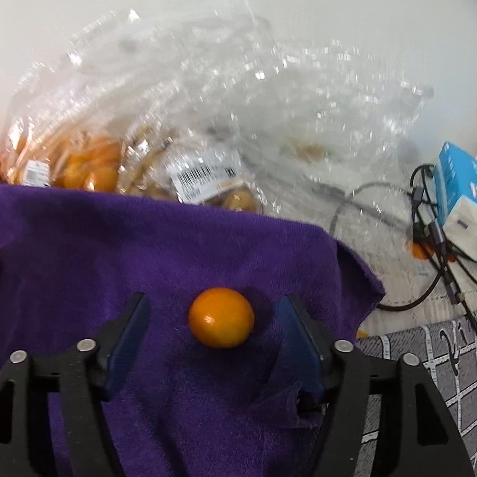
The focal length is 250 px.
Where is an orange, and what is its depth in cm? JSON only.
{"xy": [220, 315], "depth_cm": 11.8}
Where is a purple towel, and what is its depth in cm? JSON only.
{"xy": [195, 411], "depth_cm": 10.9}
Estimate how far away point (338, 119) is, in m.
0.173
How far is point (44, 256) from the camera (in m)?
0.169
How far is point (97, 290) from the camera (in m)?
0.153
